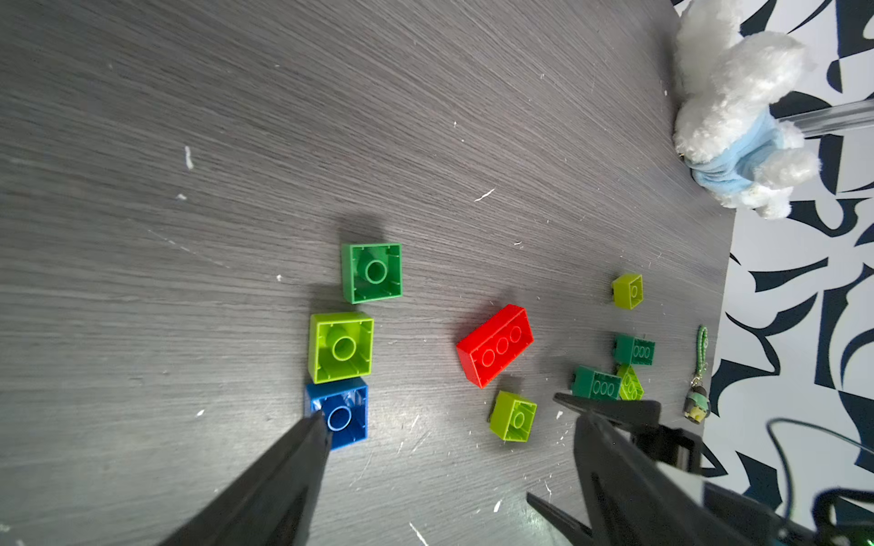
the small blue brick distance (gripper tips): 0.106 metres
